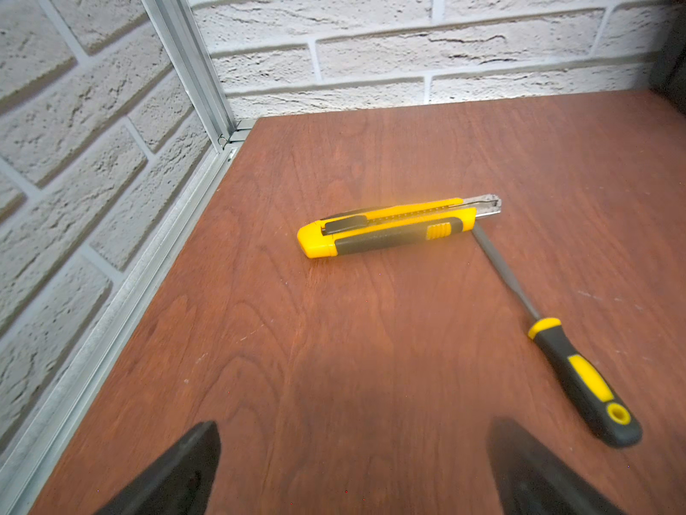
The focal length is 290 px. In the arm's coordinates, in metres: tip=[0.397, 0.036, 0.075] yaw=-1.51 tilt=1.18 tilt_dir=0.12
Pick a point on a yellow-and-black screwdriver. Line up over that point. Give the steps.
Yellow-and-black screwdriver: at (607, 415)
Going straight down, the gripper lands at: (374, 462)
Gap right in the picture ≈ 0.108 m
Gap up in the picture ≈ 0.012 m
Picture right, in the arm's axes = (cos(yaw), sin(yaw)) = (cos(-1.51), sin(-1.51)) = (0.061, -0.998)
Picture up, in the arm's axes = (-sin(yaw), cos(yaw)) = (0.998, 0.061)
Move = gap right × picture right + gap up × picture up = 0.108 × (0.061, -0.998) + 0.012 × (0.998, 0.061) = (0.019, -0.107) m
New position = tip + move = (0.397, 0.036) + (0.019, -0.107) = (0.416, -0.071) m
Length of the move = √(0.019² + (-0.107)²) = 0.109 m
Lined up to begin with (within 0.02 m)? 0.109 ≥ 0.02, so no
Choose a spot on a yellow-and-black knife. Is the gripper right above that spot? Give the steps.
Yellow-and-black knife: at (372, 228)
Going straight down, the gripper lands at: (374, 462)
Gap right in the picture ≈ 0.006 m
Gap up in the picture ≈ 0.137 m
Picture right, in the arm's axes = (cos(yaw), sin(yaw)) = (cos(-1.51), sin(-1.51)) = (0.061, -0.998)
Picture up, in the arm's axes = (-sin(yaw), cos(yaw)) = (0.998, 0.061)
Move = gap right × picture right + gap up × picture up = 0.006 × (0.061, -0.998) + 0.137 × (0.998, 0.061) = (0.137, 0.002) m
New position = tip + move = (0.397, 0.036) + (0.137, 0.002) = (0.534, 0.038) m
Length of the move = √(0.137² + 0.002²) = 0.137 m
Lined up (within 0.02 m)? 0.137 ≥ 0.02, so no
